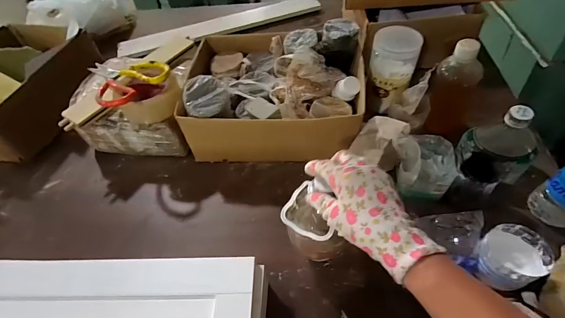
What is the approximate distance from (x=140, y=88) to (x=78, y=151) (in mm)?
226

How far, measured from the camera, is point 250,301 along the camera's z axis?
365 millimetres

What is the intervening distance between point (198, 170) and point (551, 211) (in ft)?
1.902

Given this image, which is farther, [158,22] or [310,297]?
[158,22]

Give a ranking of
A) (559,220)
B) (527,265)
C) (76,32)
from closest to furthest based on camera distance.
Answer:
(527,265)
(559,220)
(76,32)

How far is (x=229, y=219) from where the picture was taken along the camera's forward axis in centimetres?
51.5

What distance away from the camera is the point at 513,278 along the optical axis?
371mm

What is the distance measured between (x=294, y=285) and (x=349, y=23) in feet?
1.514

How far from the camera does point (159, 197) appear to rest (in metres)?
0.545

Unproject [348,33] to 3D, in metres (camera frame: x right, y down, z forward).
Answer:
(0.116, -0.222, 0.542)

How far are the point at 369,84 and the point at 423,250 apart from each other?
41.3 centimetres

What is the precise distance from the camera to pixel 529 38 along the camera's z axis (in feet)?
3.400

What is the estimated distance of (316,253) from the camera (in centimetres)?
40.2

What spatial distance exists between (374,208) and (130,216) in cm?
41.6

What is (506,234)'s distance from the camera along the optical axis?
0.409 meters

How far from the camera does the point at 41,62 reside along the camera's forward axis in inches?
24.06

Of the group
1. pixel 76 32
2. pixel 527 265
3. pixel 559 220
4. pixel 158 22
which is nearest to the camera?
pixel 527 265

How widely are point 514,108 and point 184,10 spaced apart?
6.689 ft

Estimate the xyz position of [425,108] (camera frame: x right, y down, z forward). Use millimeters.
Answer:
(242, -86, 518)

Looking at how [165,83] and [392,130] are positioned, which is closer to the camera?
[392,130]

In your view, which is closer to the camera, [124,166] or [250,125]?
[250,125]

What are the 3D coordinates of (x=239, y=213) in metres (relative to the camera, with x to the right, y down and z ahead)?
(-0.073, 0.092, 0.522)

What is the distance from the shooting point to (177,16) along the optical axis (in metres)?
1.984
